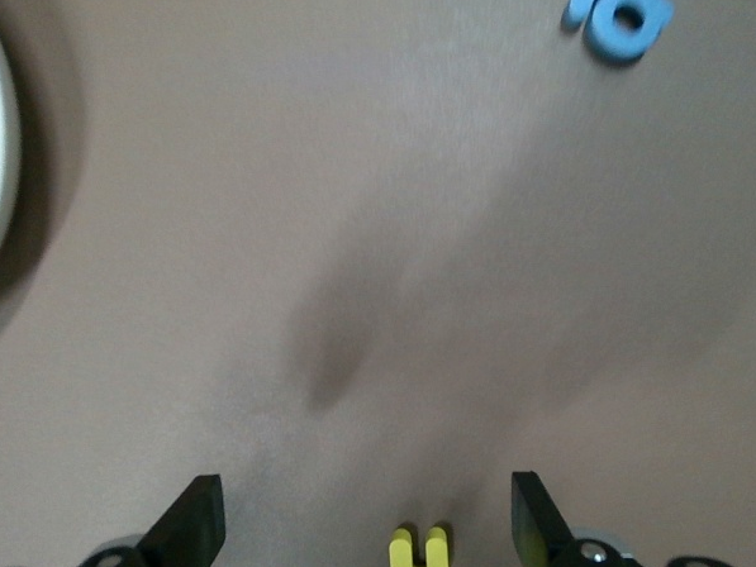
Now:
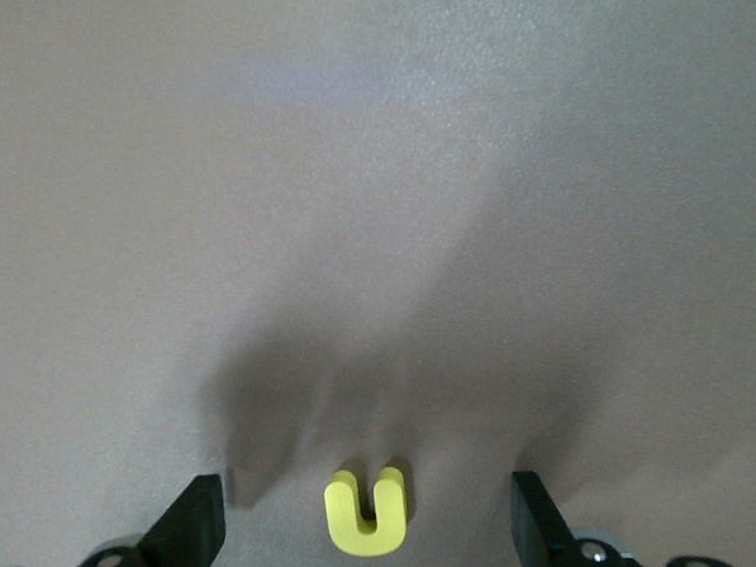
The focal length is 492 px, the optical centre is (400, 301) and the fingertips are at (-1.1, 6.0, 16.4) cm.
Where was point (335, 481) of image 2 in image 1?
[396, 539]
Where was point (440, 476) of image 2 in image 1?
[475, 535]
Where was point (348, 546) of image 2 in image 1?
out of view
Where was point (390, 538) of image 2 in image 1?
out of view
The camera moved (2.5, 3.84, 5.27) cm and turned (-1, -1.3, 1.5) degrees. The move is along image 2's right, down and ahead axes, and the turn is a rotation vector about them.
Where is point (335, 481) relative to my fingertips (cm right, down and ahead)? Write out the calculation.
Same point in image 1: (396, 539)
Lens distortion: small
With the camera's turn undone = (396, 539) rotated by (1, 1.3, -1.5) degrees = (413, 528)
Disparity in x = 413 − 335 = 78 px
Pixels from centre = 413 − 400 = 13 px
Depth = (focal length × move right − pixels from centre × move ahead) / disparity = (492 × 2.5 − 13 × 5.27) / 78 = (1230 − 68.51) / 78 = 1161.49 / 78 = 14.9 cm
Right of the camera = (x − centre x) × depth / focal length = (335 − 400) × 14.9 / 492 = -2.0 cm
Down from the camera = (y − centre y) × depth / focal length = (481 − 301) × 14.9 / 492 = 5.5 cm
Offset = (right, down, depth) − fingertips = (-2.0, 5.5, 14.9) − (-1.1, 6.0, 16.4) = (-0.9, -0.5, -1.5) cm
Would closing now pinch that exact spot? yes
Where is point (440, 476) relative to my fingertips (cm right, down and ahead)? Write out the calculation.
Same point in image 1: (475, 535)
Lens distortion: small
With the camera's turn undone = (475, 535) rotated by (1, 1.3, -1.5) degrees = (492, 523)
Disparity in x = 492 − 440 = 52 px
Pixels from centre = 492 − 400 = 92 px
Depth = (focal length × move right − pixels from centre × move ahead) / disparity = (492 × 2.5 − 92 × 5.27) / 52 = (1230 − 484.84) / 52 = 745.16 / 52 = 14.3 cm
Right of the camera = (x − centre x) × depth / focal length = (440 − 400) × 14.3 / 492 = 1.2 cm
Down from the camera = (y − centre y) × depth / focal length = (476 − 301) × 14.3 / 492 = 5.1 cm
Offset = (right, down, depth) − fingertips = (1.2, 5.1, 14.3) − (-1.1, 6.0, 16.4) = (2.3, -0.9, -2.1) cm
Would closing now pinch that exact spot? maybe
